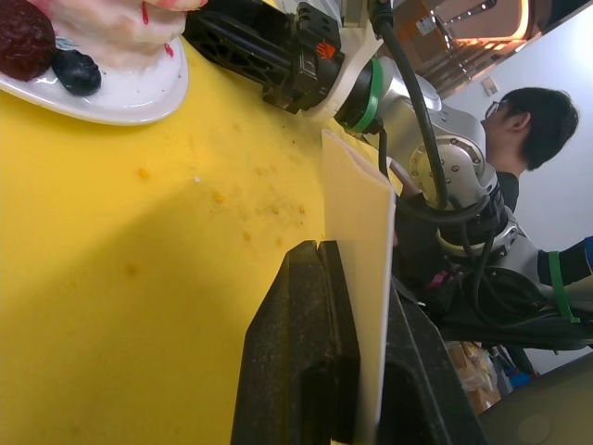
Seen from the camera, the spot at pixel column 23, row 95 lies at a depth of 10 cm.
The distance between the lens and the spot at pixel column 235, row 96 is 23 cm.
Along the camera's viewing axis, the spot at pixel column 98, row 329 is 10 cm out.
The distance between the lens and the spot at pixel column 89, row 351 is 10 cm.
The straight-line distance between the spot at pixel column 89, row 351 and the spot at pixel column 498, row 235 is 30 cm.
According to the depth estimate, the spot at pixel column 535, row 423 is 20 cm from the camera.
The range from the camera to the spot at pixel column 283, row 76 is 22 cm.
